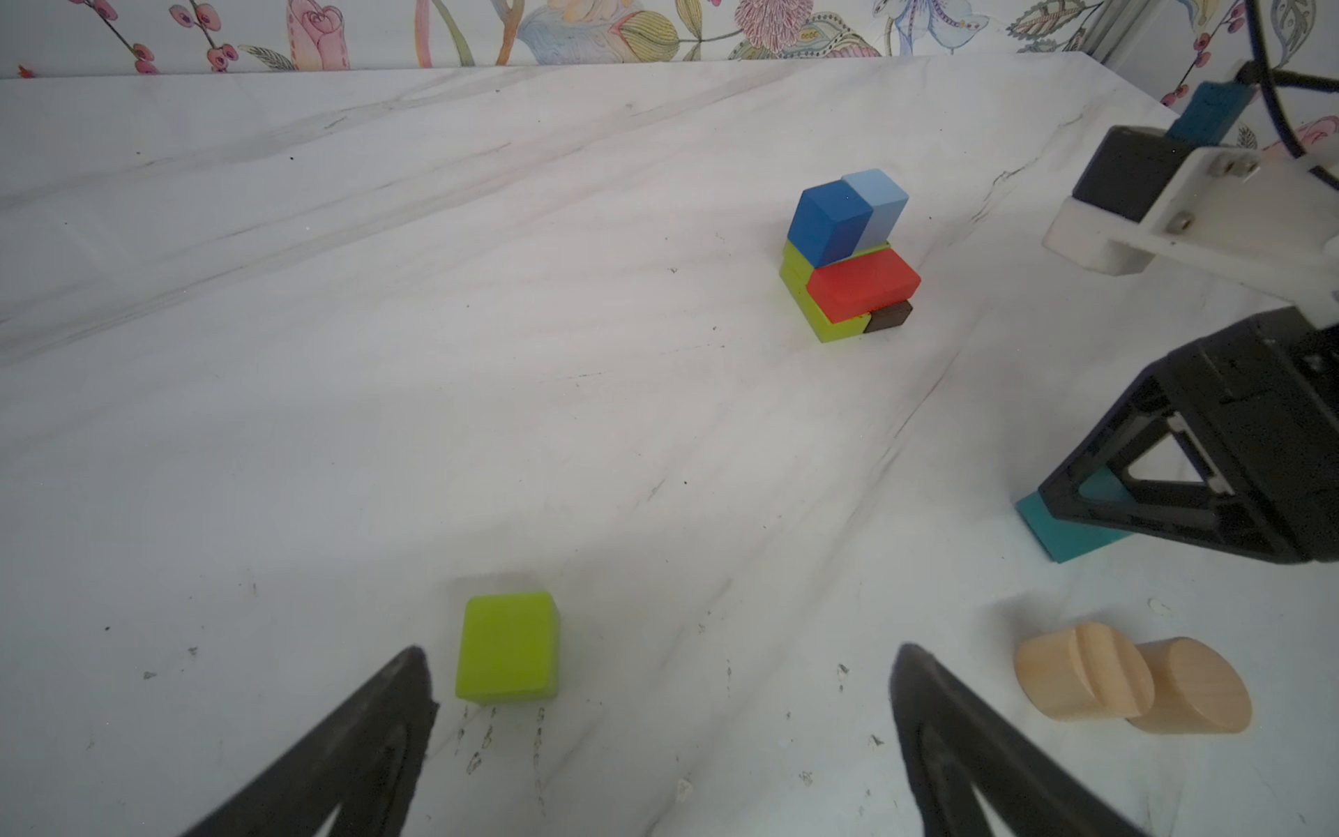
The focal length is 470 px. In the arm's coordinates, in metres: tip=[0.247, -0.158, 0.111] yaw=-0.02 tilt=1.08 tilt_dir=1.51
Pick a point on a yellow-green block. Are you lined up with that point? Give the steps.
Yellow-green block: pixel (508, 647)
Where the gripper would land if it went straight down: (635, 716)
Error right in the picture ≈ -0.045 m
Error up in the picture ≈ 0.017 m
Picture right, in the arm's axes = (cos(yaw), sin(yaw)) = (cos(-0.02), sin(-0.02)) = (1.000, -0.020)
Picture up, in the arm's axes = (-sin(yaw), cos(yaw)) = (0.020, 1.000)
Move = error right × picture right + error up × picture up = -0.045 × (1.000, -0.020) + 0.017 × (0.020, 1.000) = (-0.045, 0.018) m
New position = tip + move = (0.247, -0.158) + (-0.045, 0.018) = (0.202, -0.140) m
Distance to move = √((-0.045)² + 0.018²) = 0.048 m
Lined up (within 0.02 m)? 0.048 ≥ 0.02, so no
